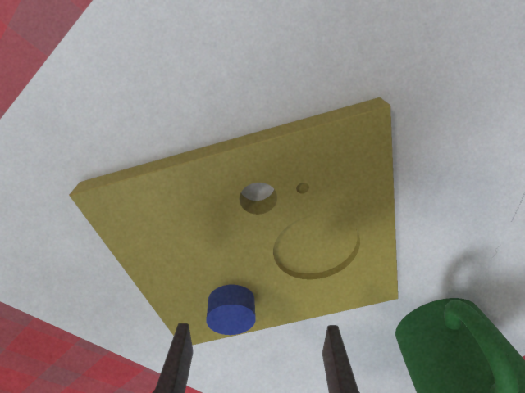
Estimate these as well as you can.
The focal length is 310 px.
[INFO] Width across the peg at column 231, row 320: 0.03 m
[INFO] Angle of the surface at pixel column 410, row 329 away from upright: 5 degrees
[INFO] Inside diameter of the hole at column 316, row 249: 0.05 m
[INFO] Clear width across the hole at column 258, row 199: 0.02 m
